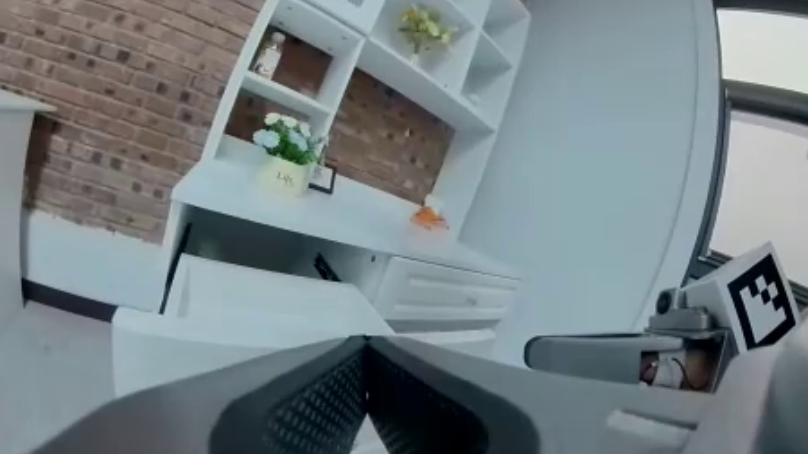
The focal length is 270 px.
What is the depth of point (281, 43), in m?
0.766
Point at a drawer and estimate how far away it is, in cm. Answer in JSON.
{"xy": [424, 293], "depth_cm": 59.4}
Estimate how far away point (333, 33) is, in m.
0.748
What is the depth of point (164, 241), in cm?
34.6
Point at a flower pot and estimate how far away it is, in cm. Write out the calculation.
Pixel: (284, 178)
Opposite edges: (261, 171), (308, 184)
Size in pixels = sqrt((308 - 261)^2 + (184 - 171)^2) = 49 px
Real size ≈ 11.7 cm
Depth = focal length * real size / size in pixels = 270 * 11.7 / 49 = 64.5 cm
